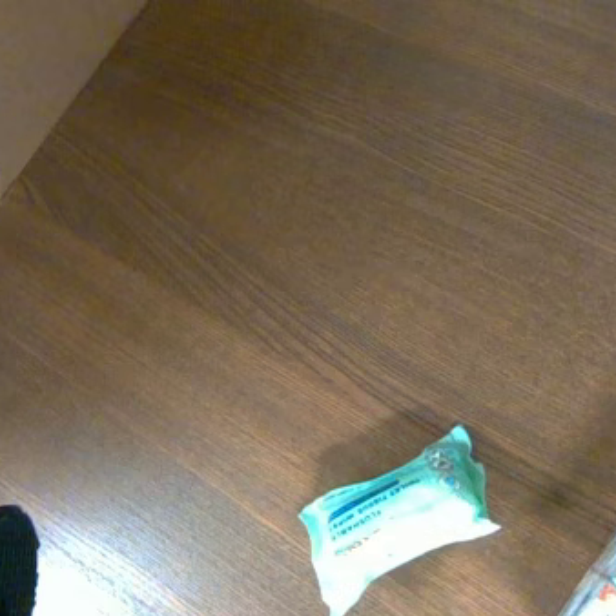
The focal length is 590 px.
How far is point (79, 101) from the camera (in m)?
0.532
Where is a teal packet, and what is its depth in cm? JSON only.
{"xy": [389, 518], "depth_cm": 33.8}
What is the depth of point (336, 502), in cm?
36.1
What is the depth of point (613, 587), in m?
0.298
